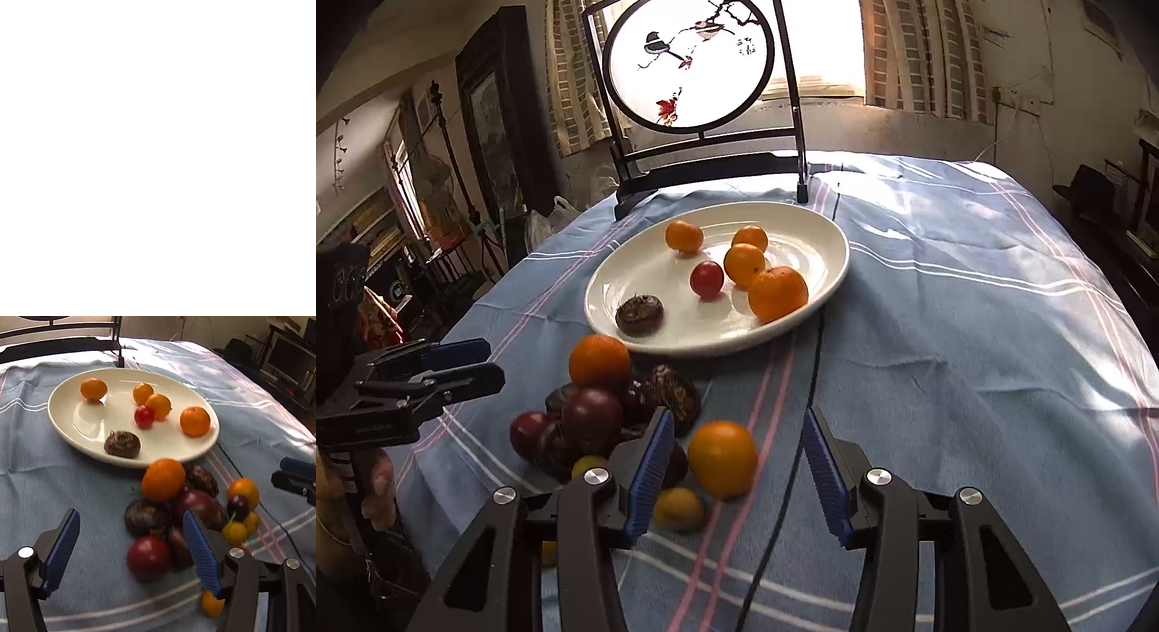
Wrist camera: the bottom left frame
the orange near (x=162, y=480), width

37 mm

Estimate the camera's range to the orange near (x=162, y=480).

175 mm

